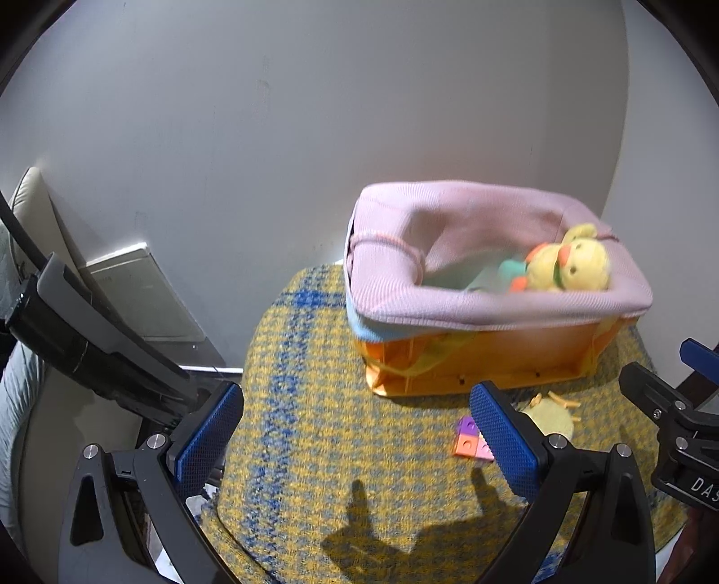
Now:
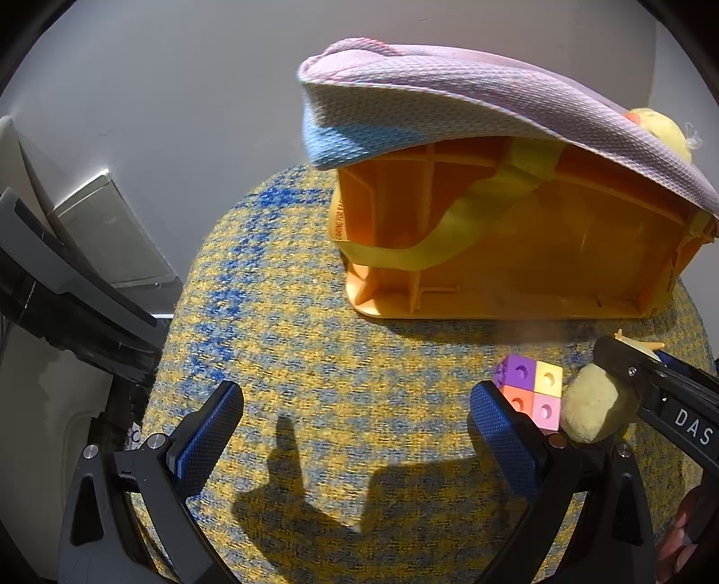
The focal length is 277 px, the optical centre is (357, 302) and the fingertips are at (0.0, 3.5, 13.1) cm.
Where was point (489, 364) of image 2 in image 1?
[454, 419]
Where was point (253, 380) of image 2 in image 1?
[311, 434]
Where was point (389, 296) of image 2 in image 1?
[392, 382]
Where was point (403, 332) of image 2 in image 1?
[401, 403]
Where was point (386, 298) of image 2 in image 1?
[390, 383]
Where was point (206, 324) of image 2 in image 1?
[272, 398]
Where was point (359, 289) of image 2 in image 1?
[374, 378]
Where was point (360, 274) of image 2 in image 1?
[374, 369]
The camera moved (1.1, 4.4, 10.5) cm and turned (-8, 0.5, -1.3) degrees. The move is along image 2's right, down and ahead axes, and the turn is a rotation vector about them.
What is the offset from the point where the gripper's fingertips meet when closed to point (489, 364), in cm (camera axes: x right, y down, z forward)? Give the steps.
Match in image 1: (454, 419)
Lens distortion: significant, but it mostly cancels in the depth
With the camera's turn undone = (454, 419) rotated by (8, -0.5, 1.3) degrees = (445, 377)
Disparity in x = 445 − 489 = -44 px
Pixels from centre = 445 − 357 = 88 px
Depth = (focal length × move right − pixels from centre × move ahead) / disparity = (277 × 1.1 − 88 × 10.5) / (-44) = (304.7 − 924) / (-44) = -619.3 / (-44) = 14.1 cm
Right of the camera ≈ 7.5 cm
Down from the camera ≈ 3.5 cm
Offset = (right, down, depth) − fingertips = (7.5, 3.5, 14.1) − (0.0, 3.5, 13.1) = (7.5, 0.0, 1.0) cm
Would the fingertips close on that exact spot? no
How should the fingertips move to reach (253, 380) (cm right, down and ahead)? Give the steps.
Match in image 1: (311, 434)
Lens distortion: small
With the camera's turn undone = (311, 434) rotated by (8, -0.5, 1.3) degrees = (309, 388)
Disparity in x = 309 − 253 = 56 px
Pixels from centre = 309 − 357 = -48 px
Depth = (focal length × move right − pixels from centre × move ahead) / disparity = (277 × 1.1 − (-48) × 10.5) / 56 = (304.7 − (-504)) / 56 = 808.7 / 56 = 14.4 cm
Right of the camera ≈ -5.9 cm
Down from the camera ≈ 4.4 cm
Offset = (right, down, depth) − fingertips = (-5.9, 4.4, 14.4) − (0.0, 3.5, 13.1) = (-5.9, 0.9, 1.3) cm
Would the fingertips close on that exact spot? no
